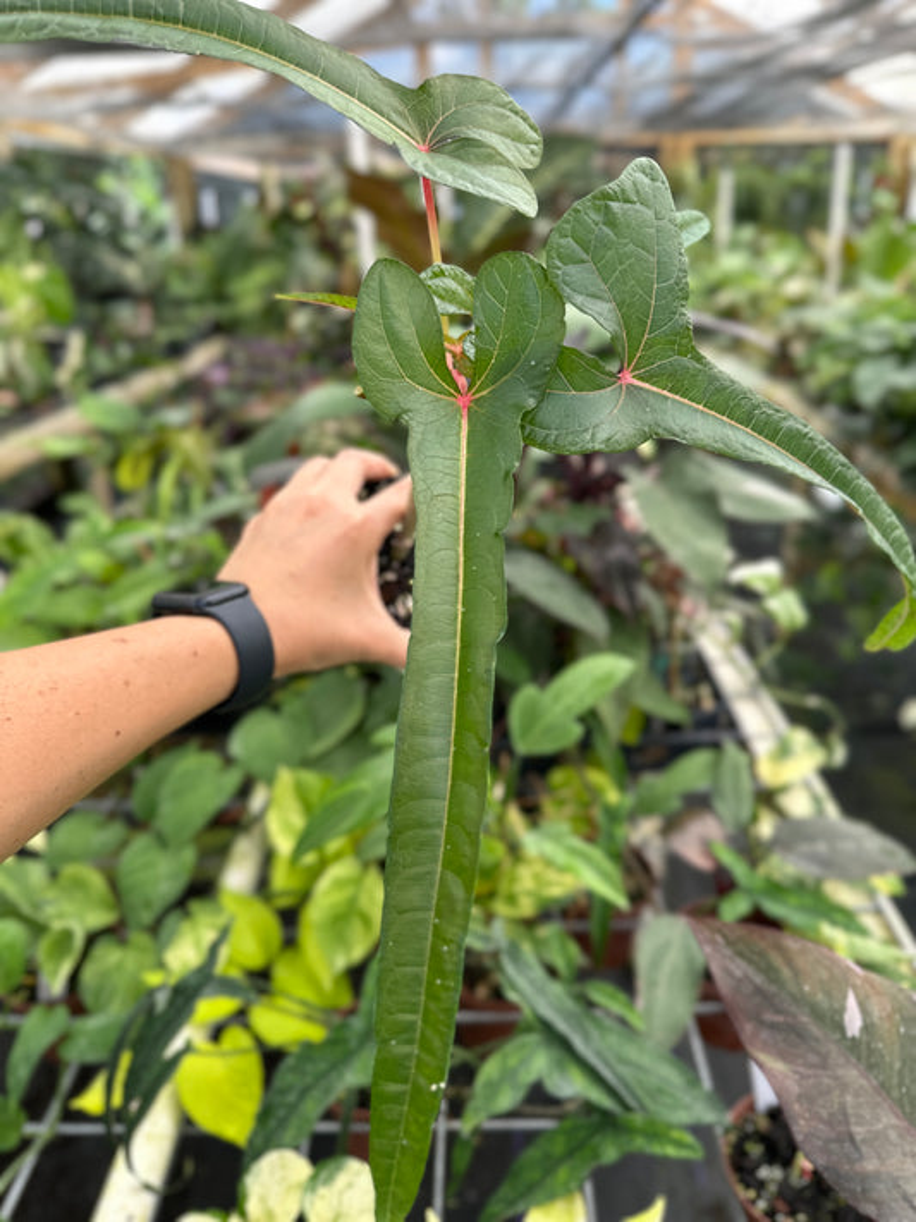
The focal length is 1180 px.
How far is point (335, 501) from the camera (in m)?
0.572
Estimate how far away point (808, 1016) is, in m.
0.511
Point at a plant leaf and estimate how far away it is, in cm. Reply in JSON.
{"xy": [609, 1047], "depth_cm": 60.7}
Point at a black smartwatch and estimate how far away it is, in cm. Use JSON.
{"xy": [238, 629], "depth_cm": 52.6}
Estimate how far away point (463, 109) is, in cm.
42.3
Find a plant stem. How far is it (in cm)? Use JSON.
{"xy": [432, 219], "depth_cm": 42.9}
